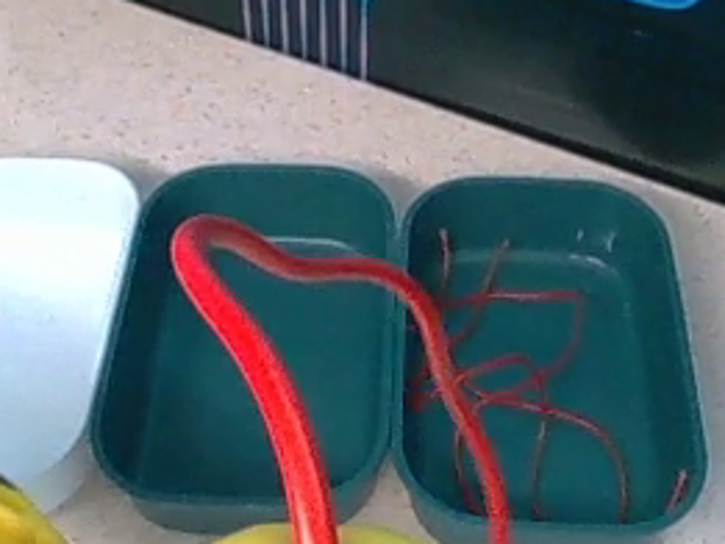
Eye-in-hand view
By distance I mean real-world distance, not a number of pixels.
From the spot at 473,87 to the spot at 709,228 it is 20cm.
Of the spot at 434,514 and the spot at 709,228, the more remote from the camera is the spot at 709,228.
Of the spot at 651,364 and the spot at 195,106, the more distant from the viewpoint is the spot at 195,106.
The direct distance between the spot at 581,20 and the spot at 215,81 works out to 30cm.
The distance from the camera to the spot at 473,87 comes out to 83cm.
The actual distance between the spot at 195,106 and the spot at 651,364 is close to 40cm.
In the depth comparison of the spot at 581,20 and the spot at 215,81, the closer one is the spot at 581,20.
